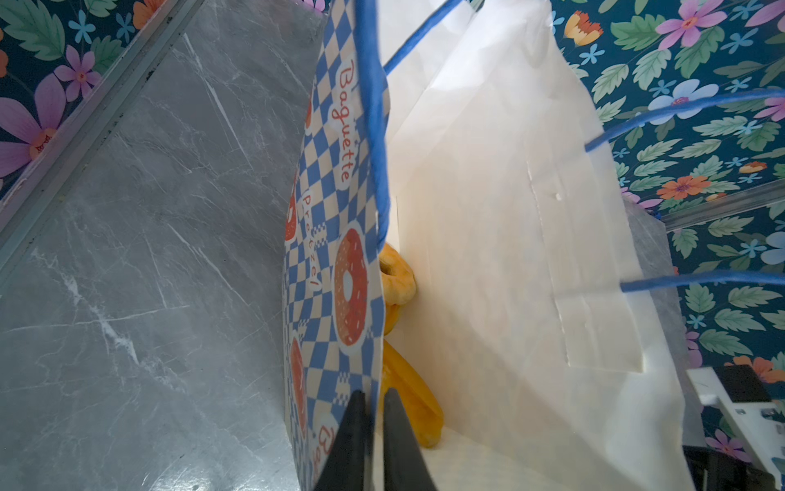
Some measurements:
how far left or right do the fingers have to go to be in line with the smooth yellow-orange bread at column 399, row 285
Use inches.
right: 0.9 in

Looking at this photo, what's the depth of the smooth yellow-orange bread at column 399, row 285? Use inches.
10.8 in

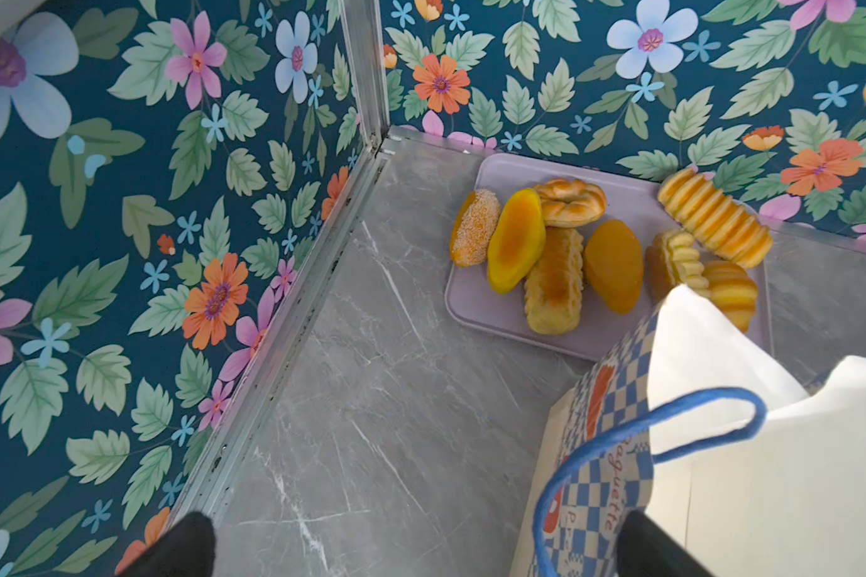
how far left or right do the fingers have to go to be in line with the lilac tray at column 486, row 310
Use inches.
right: 3.6 in

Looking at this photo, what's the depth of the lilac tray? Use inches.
20.9 in

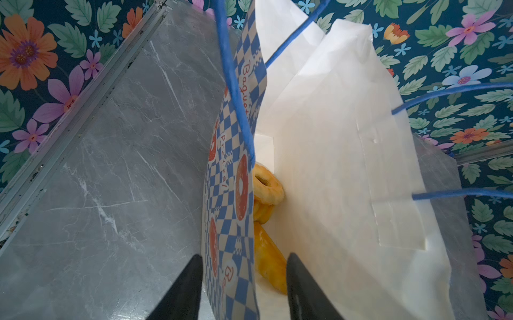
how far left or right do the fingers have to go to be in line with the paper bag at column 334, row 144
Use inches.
right: 4.7 in

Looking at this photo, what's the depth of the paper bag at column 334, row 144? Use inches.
9.4 in

